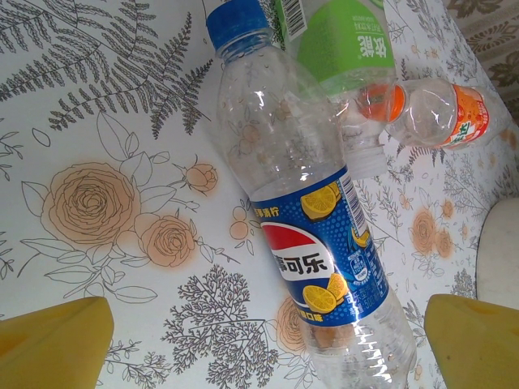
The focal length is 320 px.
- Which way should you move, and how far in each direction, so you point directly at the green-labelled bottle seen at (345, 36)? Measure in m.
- right: 0.046 m / up: 0.075 m
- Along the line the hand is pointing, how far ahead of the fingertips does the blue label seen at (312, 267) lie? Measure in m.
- ~0.059 m
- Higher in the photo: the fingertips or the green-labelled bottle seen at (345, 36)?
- the green-labelled bottle seen at (345, 36)
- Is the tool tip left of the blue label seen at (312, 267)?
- yes
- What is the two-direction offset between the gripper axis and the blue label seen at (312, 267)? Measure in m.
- right: 0.023 m / down: 0.031 m
